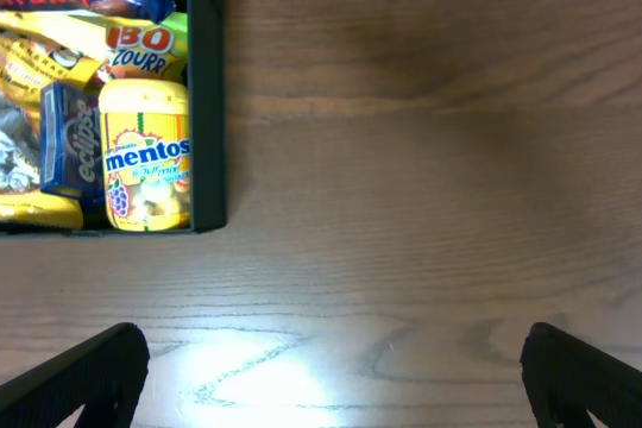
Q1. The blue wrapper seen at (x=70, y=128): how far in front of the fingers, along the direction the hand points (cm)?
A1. 18.6

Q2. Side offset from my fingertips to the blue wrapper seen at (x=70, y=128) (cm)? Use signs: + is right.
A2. -17.9

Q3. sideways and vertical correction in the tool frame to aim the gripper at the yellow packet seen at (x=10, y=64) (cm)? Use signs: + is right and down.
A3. [-21.7, -5.5]

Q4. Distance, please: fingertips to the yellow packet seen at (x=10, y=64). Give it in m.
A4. 0.300

